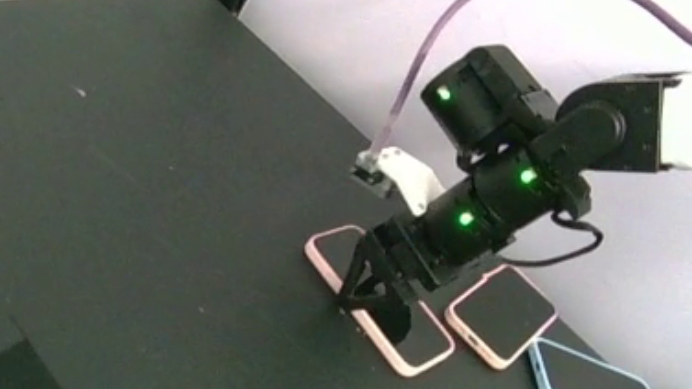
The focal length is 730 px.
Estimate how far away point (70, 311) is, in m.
0.496
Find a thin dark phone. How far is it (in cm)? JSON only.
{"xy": [502, 312], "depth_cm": 70.7}
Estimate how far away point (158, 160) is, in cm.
64.8
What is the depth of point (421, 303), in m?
0.673
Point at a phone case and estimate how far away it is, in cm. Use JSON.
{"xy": [402, 367], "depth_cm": 60.2}
